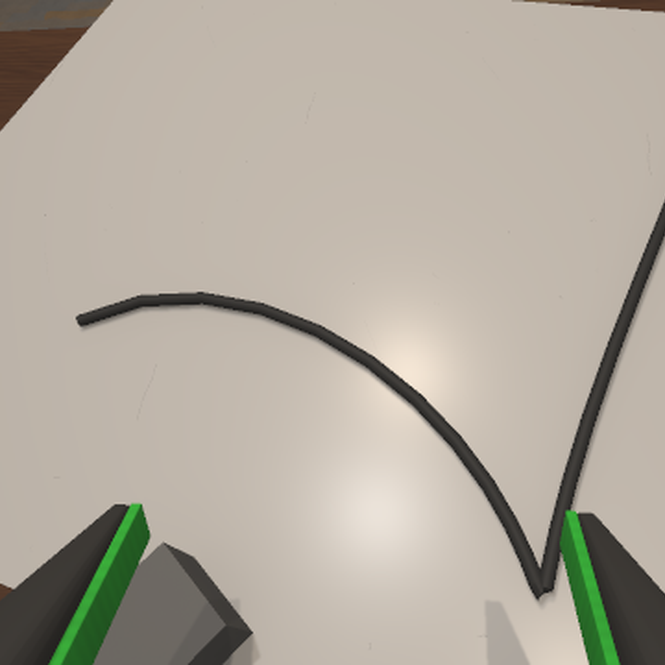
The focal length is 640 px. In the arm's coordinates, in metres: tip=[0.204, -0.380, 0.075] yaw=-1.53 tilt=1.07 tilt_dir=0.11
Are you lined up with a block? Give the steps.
Block: at (172, 616)
Going straight down, the gripper lands at: (427, 611)
Offset right in the image ≈ -0.082 m
Offset up in the image ≈ -0.005 m
Image right, in the arm's axes = (cos(yaw), sin(yaw)) = (cos(-1.53), sin(-1.53)) = (0.041, -0.999)
Image up, in the arm's axes = (-sin(yaw), cos(yaw)) = (0.999, 0.041)
Move = offset right × image right + offset up × image up = -0.082 × (0.041, -0.999) + (-0.005) × (0.999, 0.041) = (-0.008, 0.082) m
Target = tip + move = (0.204, -0.380) + (-0.008, 0.082) = (0.196, -0.298) m
Length of the move = √((-0.008)² + 0.082²) = 0.082 m
Lined up (within 0.02 m)? 0.082 ≥ 0.02, so no
